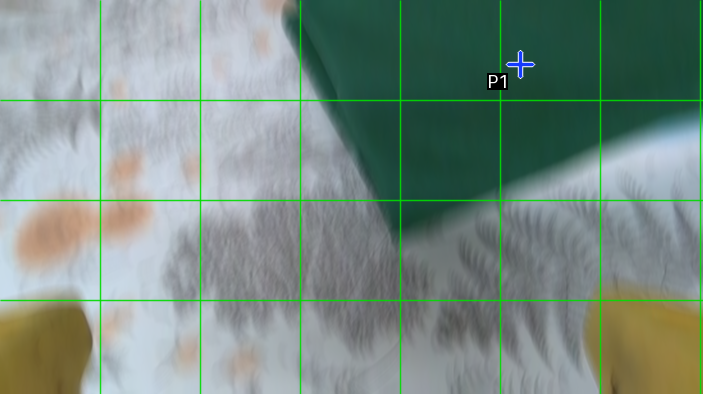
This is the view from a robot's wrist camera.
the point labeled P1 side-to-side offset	107 mm to the right
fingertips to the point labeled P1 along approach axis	200 mm
